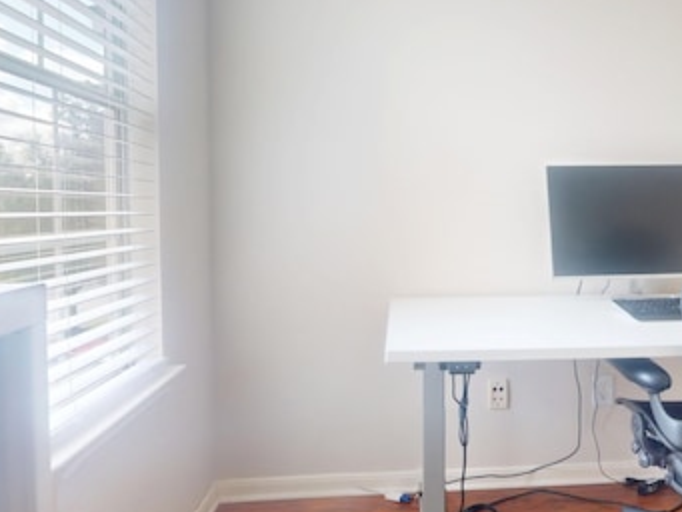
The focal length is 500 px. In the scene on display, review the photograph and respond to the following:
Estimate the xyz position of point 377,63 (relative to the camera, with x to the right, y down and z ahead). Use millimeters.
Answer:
(151, -748, 1868)

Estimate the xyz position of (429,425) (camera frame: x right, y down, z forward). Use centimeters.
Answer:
(30, 54, 161)

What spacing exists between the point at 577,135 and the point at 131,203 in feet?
5.13

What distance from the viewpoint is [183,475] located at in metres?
1.80

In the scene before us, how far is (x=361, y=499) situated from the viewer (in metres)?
2.00

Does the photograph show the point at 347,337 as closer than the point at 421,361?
No

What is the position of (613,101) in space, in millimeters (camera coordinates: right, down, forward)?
(1085, -616, 1755)

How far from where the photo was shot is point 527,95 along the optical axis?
1802 millimetres

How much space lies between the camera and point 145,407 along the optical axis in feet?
4.87

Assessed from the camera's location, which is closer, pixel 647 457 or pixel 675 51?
pixel 647 457

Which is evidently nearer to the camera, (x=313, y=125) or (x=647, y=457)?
(x=647, y=457)

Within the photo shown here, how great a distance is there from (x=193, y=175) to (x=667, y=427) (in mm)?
1663

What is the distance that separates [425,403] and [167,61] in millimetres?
1342

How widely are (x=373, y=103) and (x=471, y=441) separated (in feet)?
4.57

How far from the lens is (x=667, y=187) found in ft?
5.15

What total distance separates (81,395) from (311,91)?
3.98 ft

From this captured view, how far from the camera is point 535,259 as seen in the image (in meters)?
1.85

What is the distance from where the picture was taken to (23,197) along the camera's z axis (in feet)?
3.73

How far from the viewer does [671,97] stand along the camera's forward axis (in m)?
1.72

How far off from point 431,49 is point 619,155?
858 mm

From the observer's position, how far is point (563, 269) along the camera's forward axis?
5.32 feet
